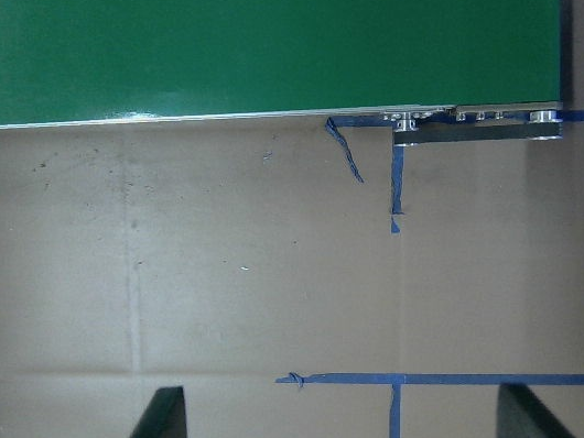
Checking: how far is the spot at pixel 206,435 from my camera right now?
19.6 inches
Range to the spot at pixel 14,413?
20.1 inches
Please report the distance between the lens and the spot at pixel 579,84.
17.4 inches
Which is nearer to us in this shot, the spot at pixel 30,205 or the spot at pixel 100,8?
the spot at pixel 100,8
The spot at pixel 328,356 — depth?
18.9 inches
